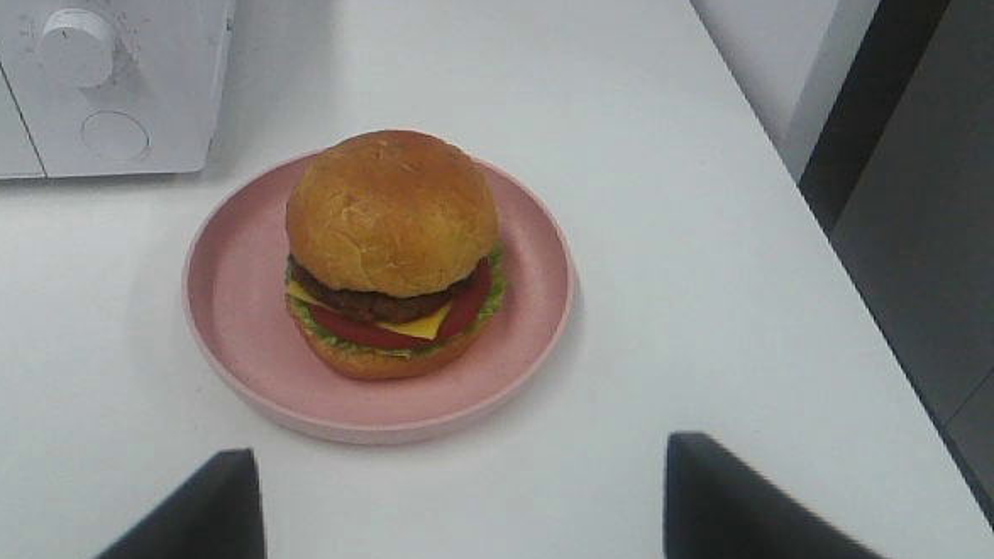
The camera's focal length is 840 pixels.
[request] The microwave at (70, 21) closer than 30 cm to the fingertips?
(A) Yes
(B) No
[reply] (B) No
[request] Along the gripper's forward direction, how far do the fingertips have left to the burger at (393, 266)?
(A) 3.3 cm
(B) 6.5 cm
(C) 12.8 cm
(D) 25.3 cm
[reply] (D) 25.3 cm
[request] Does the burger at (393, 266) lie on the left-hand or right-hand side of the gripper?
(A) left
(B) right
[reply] (A) left
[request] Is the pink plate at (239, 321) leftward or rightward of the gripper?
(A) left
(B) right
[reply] (A) left
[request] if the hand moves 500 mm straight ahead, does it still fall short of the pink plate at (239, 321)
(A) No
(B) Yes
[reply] (A) No
